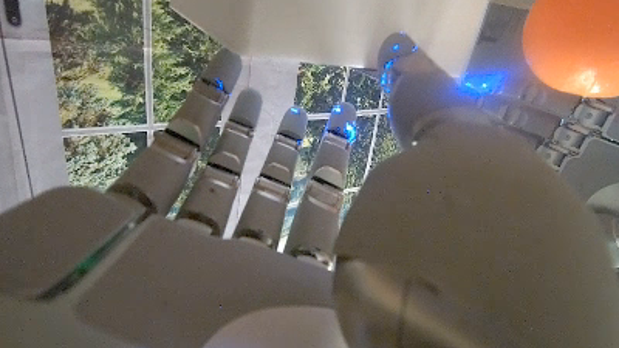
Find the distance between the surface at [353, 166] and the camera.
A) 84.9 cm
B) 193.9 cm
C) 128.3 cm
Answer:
A
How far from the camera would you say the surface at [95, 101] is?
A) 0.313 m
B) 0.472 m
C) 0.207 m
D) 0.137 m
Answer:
B
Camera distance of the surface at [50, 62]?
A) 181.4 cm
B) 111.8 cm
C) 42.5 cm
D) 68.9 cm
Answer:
C
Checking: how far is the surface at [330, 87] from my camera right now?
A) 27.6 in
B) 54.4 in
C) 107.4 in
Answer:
A
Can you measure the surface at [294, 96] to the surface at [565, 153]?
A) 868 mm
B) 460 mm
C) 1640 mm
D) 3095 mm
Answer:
B
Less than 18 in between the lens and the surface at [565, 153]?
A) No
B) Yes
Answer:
B
